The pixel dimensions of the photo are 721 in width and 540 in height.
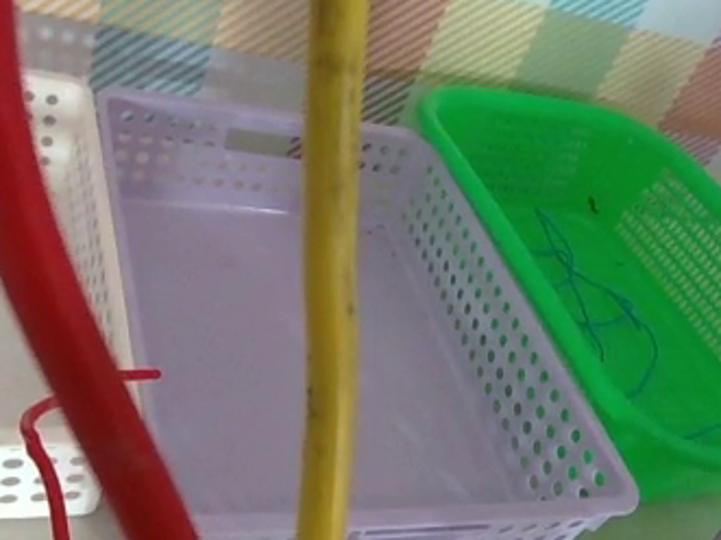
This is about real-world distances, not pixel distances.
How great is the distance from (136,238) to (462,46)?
32.3cm

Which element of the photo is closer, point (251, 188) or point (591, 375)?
point (591, 375)

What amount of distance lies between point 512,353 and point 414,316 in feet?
0.33

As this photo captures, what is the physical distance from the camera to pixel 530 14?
2.380 ft

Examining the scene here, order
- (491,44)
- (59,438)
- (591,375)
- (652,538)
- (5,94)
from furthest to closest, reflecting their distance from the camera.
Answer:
(491,44) → (652,538) → (591,375) → (59,438) → (5,94)

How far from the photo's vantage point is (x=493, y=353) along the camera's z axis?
0.56 metres

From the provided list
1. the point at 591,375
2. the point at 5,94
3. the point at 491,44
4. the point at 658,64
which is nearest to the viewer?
the point at 5,94

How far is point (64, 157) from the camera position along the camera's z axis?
569 mm

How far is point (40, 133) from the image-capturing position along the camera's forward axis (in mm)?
560

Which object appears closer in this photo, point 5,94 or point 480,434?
point 5,94

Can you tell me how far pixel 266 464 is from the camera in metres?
0.47

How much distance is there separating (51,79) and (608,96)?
0.50 m

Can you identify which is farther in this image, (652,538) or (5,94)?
(652,538)

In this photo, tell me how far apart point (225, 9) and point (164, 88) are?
3.11 inches

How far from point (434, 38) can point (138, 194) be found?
0.28 m

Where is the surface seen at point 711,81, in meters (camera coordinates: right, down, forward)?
(0.322, -0.172, 0.828)

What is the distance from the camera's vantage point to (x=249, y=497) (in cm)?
45.3

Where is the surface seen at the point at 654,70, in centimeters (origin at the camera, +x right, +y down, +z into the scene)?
(26.1, -17.7, 80.1)

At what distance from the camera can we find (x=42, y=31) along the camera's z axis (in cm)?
62.0

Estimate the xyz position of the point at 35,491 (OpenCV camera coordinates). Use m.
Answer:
(-0.151, 0.102, 0.379)

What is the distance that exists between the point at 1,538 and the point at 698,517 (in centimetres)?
43.8

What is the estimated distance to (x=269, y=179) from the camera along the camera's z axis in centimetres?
64.1

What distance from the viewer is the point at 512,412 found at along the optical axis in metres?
0.54
